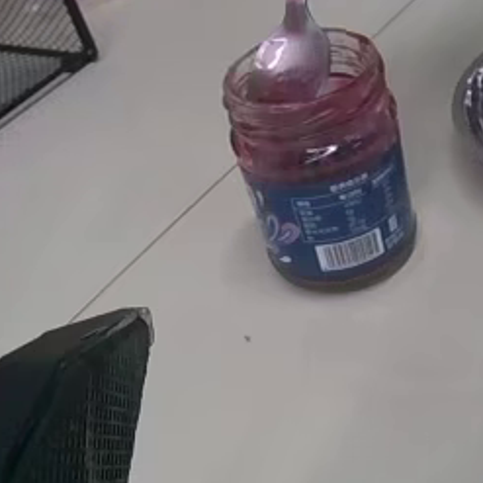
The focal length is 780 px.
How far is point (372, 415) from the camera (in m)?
0.249
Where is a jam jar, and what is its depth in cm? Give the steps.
Location: (321, 167)
Edges: (249, 185), (400, 142)
Span in pixels = sqrt((400 - 249)^2 + (185 - 142)^2) = 157 px
Actual span: about 5.3 cm
Distance from the camera = focal length * actual span / span in pixels = 780 * 5.3 / 157 = 26.3 cm
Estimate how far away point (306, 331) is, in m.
0.282
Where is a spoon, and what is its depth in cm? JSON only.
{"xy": [292, 59], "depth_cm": 25.3}
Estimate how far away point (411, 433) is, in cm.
24.1
